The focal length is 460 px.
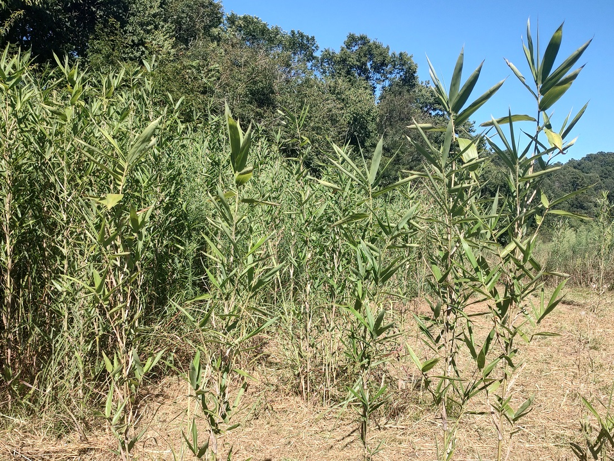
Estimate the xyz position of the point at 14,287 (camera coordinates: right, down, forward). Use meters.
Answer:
(-1.65, 0.32, 2.58)

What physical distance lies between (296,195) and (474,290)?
171 cm

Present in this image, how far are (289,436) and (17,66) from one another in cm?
270

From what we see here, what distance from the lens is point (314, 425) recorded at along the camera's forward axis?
2851 mm

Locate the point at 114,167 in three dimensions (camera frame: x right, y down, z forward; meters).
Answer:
(-0.90, -0.29, 2.14)

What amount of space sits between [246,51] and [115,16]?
4893mm

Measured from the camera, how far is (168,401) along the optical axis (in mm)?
3065

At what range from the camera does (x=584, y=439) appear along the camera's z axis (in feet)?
9.19

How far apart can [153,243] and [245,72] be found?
622 inches

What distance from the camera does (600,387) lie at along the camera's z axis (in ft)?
12.6

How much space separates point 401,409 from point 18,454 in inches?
86.2

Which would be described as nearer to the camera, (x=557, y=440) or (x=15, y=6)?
(x=557, y=440)

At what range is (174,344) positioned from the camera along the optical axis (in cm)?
290

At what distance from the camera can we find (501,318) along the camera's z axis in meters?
1.71

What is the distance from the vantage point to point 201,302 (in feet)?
13.2

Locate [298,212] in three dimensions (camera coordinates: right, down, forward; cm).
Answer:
(-6, -12, 316)

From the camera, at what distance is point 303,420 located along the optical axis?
2908 mm

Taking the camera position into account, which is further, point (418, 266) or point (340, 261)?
point (418, 266)

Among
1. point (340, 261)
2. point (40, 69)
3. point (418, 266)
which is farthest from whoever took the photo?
point (40, 69)

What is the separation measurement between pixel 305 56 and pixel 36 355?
37.6 meters

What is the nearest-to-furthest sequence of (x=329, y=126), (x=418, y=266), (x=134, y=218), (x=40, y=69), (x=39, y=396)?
(x=134, y=218)
(x=39, y=396)
(x=418, y=266)
(x=40, y=69)
(x=329, y=126)

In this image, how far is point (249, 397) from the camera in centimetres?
321

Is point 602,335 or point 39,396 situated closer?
point 39,396
